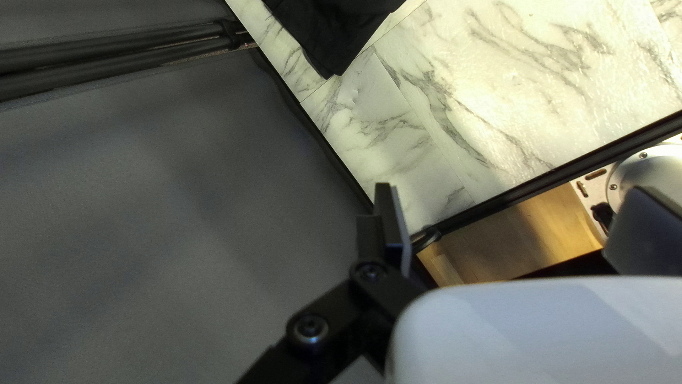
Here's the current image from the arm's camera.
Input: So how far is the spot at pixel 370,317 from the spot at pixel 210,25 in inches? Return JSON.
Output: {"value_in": 24.7}
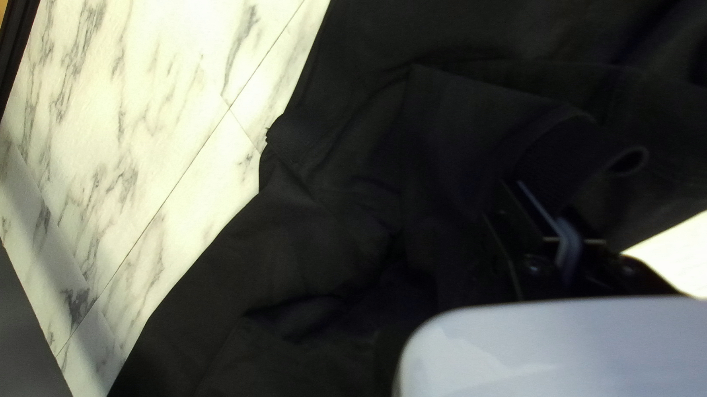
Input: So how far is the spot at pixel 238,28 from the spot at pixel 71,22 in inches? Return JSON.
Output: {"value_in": 9.3}
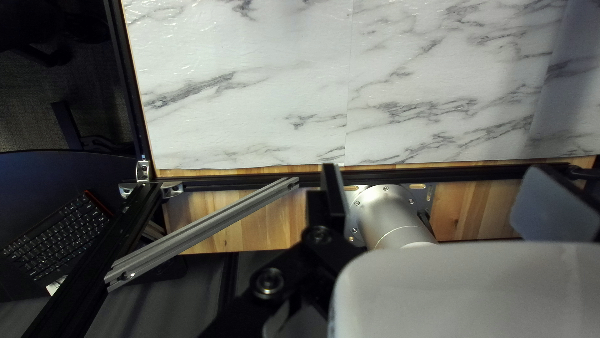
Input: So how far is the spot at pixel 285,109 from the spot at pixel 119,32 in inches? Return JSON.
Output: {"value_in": 9.8}
